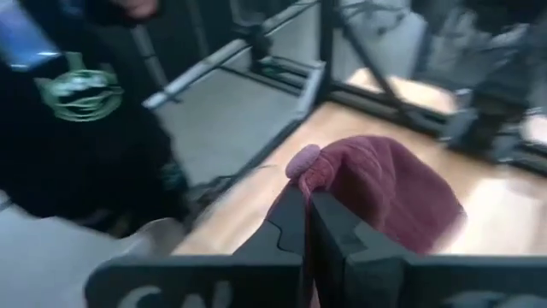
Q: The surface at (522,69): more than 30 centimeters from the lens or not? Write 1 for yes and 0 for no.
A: 1
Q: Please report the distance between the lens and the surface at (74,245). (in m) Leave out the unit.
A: 1.504
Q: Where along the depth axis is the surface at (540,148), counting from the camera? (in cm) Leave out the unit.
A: 54.1
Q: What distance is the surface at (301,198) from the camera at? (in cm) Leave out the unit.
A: 8.8
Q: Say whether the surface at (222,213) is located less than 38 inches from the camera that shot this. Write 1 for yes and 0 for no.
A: 1
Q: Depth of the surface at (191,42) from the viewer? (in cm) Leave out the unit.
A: 258.4
